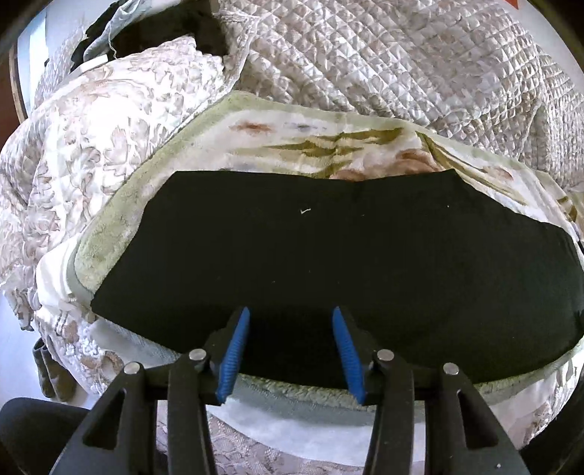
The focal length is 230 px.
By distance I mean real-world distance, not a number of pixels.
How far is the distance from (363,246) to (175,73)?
370 mm

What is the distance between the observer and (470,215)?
0.183 m

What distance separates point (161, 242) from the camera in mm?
151

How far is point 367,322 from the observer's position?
12.1 centimetres

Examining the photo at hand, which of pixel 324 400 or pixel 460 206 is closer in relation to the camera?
pixel 324 400

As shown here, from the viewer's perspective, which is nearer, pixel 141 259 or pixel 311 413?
pixel 311 413

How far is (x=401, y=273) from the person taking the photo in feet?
0.470

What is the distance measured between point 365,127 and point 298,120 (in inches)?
4.71

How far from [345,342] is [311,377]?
30 millimetres

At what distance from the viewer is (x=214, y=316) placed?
11.8 centimetres

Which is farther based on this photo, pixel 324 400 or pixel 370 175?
pixel 370 175

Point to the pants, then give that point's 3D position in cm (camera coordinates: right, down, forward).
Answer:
[330, 262], at (2.5, 1.6, 14.8)

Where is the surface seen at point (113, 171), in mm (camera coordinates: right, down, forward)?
(-203, -79, 196)

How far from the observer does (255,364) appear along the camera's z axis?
0.102 m

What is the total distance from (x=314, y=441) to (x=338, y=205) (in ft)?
0.562

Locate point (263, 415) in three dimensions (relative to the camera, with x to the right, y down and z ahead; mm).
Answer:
(-15, 94, 95)

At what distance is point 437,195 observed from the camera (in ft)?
0.656

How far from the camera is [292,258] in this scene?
0.149m
